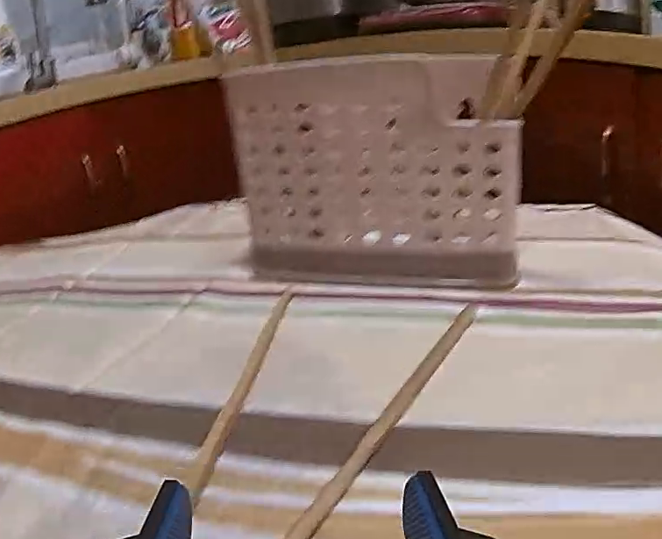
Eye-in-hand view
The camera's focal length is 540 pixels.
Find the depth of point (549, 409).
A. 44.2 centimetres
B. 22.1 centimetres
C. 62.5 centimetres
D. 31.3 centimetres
B
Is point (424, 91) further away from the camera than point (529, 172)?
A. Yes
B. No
B
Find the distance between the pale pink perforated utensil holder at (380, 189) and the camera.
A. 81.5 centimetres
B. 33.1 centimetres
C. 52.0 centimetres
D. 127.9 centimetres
B
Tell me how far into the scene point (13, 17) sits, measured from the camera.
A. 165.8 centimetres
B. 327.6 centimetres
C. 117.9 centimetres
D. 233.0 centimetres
C
